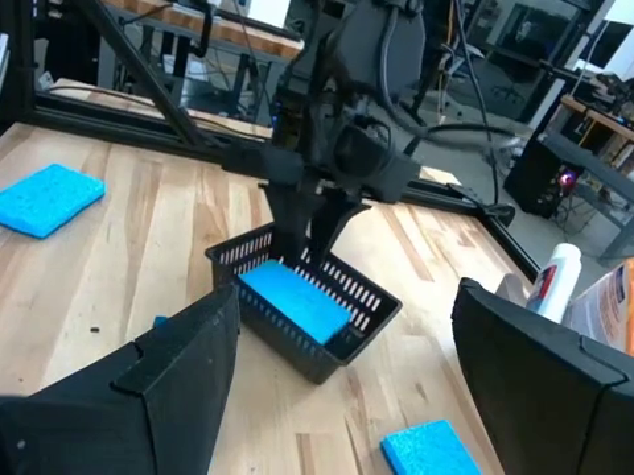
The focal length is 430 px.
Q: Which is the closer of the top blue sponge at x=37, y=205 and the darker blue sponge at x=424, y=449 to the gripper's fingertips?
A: the darker blue sponge
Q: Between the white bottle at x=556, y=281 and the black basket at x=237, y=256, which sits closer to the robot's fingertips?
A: the black basket
